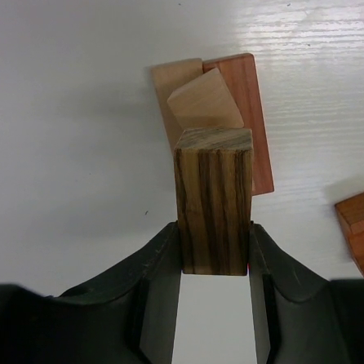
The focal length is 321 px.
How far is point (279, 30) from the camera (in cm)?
18.7
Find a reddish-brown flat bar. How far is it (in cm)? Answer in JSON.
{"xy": [251, 105], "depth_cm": 19.2}
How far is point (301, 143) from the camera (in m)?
0.218
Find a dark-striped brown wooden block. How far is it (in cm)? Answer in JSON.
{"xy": [214, 208], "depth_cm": 12.7}
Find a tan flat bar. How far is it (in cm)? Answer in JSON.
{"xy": [170, 85], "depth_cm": 18.5}
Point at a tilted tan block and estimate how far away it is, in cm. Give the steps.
Location: (206, 102)
Opposite edges: (178, 123), (231, 96)
Apparent size = √((231 - 178)² + (123 - 96)²) = 59 px
Real size ≈ 3.2 cm
Distance = focal length · real size / apparent size = 321 · 3.2 / 59 = 17.4 cm
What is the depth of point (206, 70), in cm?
18.2
